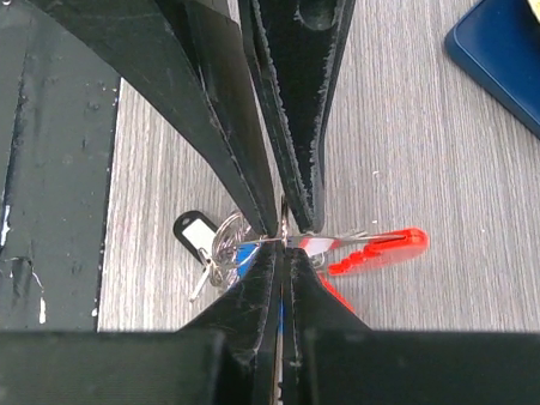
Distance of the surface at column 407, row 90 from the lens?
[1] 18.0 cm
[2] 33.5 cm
2

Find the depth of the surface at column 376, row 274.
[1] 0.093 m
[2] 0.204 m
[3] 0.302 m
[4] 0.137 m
3

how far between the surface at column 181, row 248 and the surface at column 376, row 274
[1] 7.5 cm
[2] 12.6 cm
2

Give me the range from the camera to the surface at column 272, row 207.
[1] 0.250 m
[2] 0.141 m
2

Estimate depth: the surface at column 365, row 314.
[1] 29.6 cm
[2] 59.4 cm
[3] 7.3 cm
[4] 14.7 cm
1

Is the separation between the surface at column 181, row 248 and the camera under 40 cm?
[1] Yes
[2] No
1

